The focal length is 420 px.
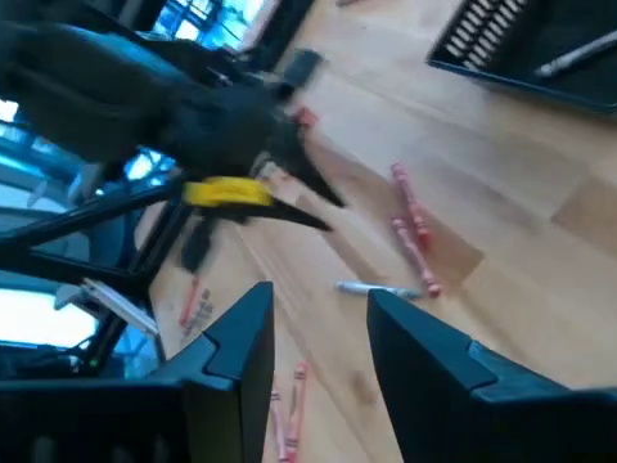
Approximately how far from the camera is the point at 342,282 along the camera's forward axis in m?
0.41

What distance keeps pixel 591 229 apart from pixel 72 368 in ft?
2.82

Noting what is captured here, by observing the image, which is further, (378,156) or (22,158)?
(22,158)

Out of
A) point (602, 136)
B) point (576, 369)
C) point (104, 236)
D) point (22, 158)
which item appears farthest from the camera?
point (22, 158)

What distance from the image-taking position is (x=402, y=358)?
83mm

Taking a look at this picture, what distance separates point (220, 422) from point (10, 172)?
10.240 feet

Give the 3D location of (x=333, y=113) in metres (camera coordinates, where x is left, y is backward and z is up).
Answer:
(-0.030, -0.498, 0.140)

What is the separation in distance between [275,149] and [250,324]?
233mm

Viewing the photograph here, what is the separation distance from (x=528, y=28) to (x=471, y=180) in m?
0.13

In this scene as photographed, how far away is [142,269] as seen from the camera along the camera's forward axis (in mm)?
730

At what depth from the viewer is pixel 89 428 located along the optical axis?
0.04 m

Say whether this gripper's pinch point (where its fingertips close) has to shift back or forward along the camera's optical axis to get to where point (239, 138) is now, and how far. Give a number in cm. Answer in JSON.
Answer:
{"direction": "forward", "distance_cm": 12.7}

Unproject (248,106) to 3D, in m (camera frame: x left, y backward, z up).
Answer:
(0.034, -0.237, 0.072)

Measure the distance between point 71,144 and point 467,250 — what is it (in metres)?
0.28

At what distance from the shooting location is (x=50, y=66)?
0.20 m

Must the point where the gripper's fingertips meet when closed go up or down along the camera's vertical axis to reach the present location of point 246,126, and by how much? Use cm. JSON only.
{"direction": "up", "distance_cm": 7.9}

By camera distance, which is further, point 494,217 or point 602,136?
point 494,217

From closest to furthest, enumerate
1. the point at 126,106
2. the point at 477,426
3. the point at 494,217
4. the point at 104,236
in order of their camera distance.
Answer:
1. the point at 477,426
2. the point at 126,106
3. the point at 494,217
4. the point at 104,236

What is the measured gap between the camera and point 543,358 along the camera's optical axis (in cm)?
26.9

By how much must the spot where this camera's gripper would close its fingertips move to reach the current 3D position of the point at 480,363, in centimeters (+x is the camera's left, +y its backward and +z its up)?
(-2.2, 4.1, -0.3)

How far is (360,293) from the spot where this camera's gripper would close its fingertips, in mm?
287

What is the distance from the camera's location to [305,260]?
0.46m

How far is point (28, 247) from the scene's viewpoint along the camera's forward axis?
0.61 m

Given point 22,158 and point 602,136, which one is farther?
point 22,158

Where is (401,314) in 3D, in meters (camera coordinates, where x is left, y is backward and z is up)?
(-0.020, -0.088, -0.017)

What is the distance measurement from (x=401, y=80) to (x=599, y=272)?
0.859 feet

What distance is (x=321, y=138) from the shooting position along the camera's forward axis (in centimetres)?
50.1
